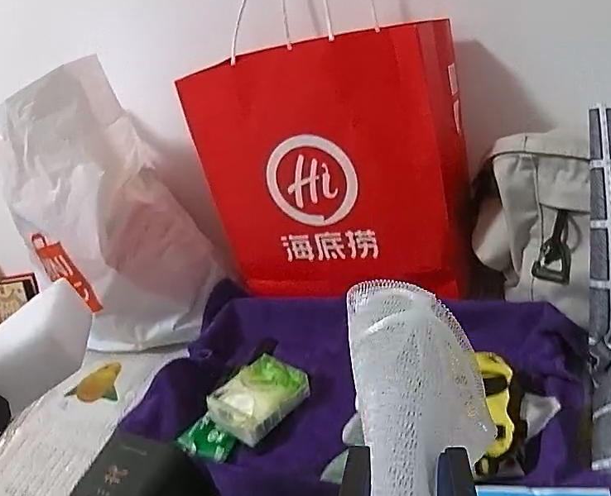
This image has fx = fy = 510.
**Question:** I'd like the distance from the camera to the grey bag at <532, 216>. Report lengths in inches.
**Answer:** roughly 15.9 inches

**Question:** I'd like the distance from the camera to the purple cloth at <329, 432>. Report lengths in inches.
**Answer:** roughly 15.1 inches

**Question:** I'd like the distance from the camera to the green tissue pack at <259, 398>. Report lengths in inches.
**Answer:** roughly 15.6 inches

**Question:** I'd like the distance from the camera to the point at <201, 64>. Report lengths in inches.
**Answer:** roughly 22.4 inches

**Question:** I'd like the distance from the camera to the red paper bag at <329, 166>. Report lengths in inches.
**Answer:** roughly 17.1 inches

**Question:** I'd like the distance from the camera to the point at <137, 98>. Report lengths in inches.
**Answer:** roughly 24.5 inches

